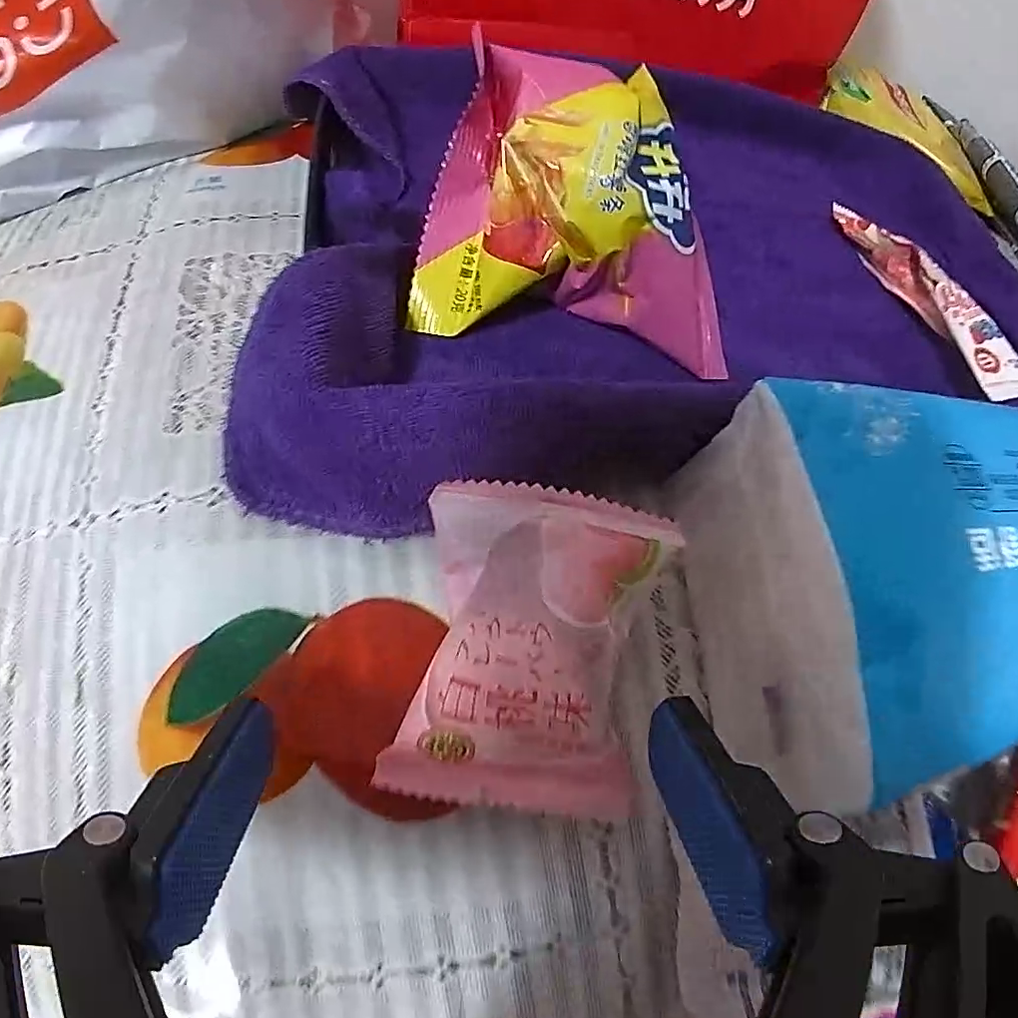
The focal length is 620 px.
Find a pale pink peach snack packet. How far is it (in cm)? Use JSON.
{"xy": [535, 651], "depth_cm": 11.6}
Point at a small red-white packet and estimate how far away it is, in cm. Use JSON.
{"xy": [934, 291], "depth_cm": 18.1}
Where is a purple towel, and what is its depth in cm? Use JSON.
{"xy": [535, 411], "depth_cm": 12.8}
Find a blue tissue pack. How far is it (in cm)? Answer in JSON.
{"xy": [954, 571], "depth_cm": 9.1}
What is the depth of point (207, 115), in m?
0.200
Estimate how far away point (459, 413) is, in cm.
12.6
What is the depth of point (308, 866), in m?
0.119
